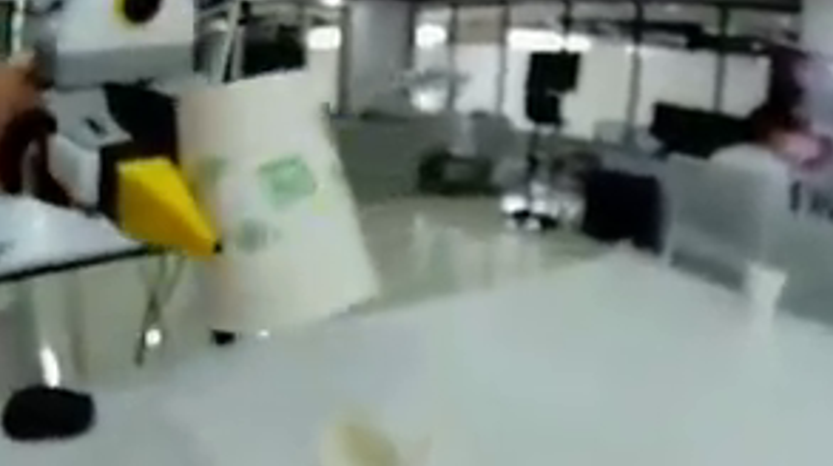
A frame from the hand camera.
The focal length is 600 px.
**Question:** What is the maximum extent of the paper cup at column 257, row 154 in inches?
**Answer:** 3.3 in

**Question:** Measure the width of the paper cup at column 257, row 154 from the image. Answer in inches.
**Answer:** 1.9 in

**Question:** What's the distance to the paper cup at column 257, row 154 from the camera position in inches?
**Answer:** 7.4 in

